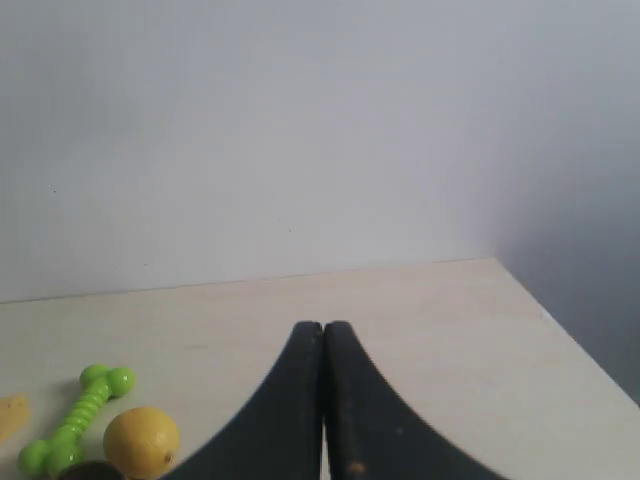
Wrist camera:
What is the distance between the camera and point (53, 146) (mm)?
608mm.

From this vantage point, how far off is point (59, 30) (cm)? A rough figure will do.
55cm.

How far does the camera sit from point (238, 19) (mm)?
565mm.

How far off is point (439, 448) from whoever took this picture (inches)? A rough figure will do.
3in.

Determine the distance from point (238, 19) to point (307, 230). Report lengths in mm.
296mm.

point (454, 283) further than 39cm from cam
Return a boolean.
True

